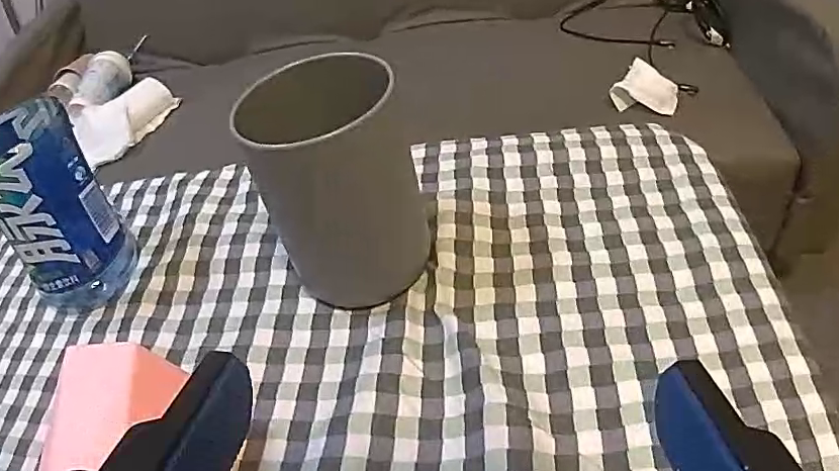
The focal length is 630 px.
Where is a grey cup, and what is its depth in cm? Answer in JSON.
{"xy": [346, 212], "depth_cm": 24.8}
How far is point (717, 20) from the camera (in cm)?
90.3
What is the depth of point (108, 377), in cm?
19.7
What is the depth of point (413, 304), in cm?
28.8
